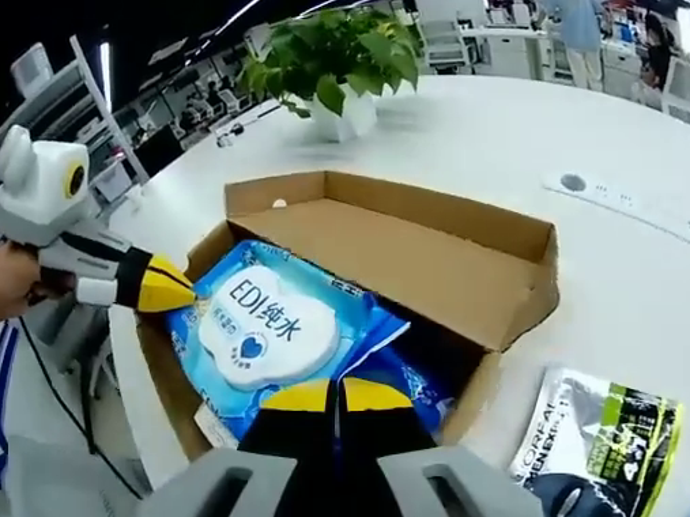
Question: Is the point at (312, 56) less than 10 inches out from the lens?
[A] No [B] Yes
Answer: A

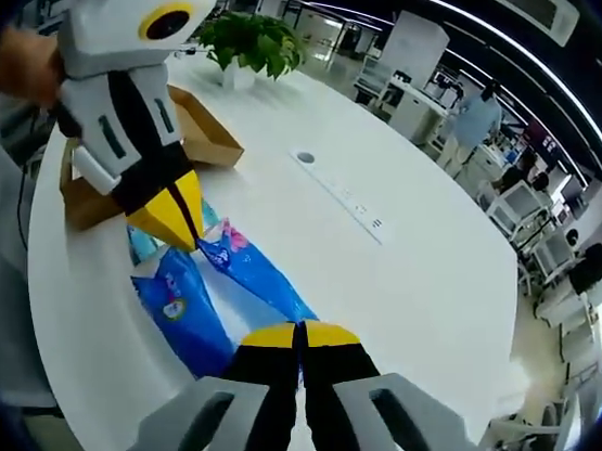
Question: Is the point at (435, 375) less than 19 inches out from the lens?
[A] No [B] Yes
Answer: B

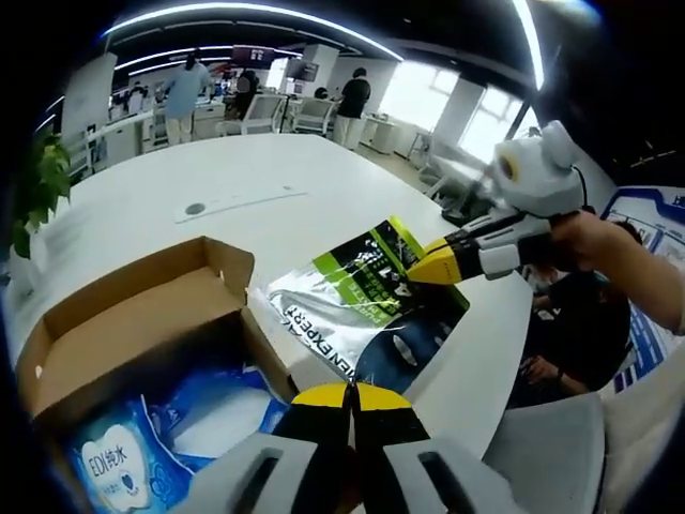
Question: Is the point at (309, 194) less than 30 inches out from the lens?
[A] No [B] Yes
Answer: B

